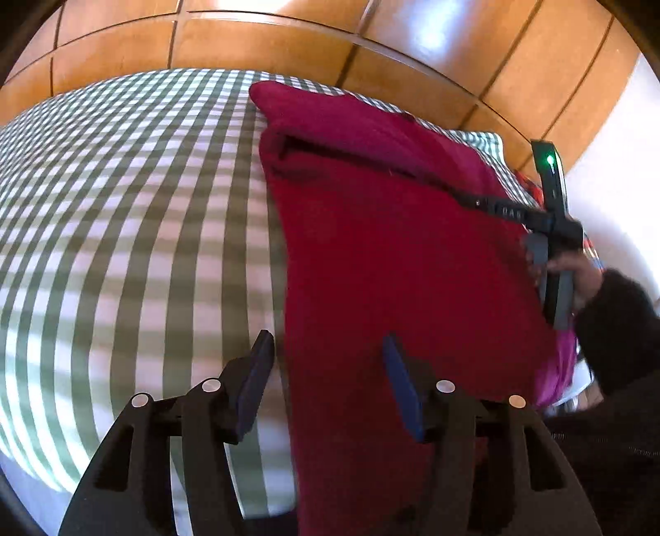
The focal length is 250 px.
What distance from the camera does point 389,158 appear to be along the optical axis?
0.766 ft

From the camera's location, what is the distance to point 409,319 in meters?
0.153

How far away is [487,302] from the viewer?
7.23 inches

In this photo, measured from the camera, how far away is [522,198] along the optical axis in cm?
52.2

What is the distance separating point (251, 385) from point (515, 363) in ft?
0.643

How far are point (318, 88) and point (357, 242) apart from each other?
39.2cm

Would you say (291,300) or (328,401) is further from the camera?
(291,300)

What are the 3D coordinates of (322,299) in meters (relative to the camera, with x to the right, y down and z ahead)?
(-0.005, 0.013, 0.143)

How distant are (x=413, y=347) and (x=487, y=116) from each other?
802 mm

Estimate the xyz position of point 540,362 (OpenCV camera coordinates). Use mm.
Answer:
(192, 78, 165)

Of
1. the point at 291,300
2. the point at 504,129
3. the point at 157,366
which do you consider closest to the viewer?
the point at 157,366

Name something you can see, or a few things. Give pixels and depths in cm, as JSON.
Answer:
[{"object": "checked bed", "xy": [124, 231], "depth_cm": 12.3}, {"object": "red shirt", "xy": [396, 256], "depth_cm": 17.6}]

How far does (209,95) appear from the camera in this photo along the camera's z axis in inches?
10.29

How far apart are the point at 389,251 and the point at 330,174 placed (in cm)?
8.4

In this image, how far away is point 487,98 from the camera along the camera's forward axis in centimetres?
50.2

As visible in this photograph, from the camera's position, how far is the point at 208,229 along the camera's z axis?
0.479ft

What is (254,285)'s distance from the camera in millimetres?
136

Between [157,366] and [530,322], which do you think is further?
[530,322]
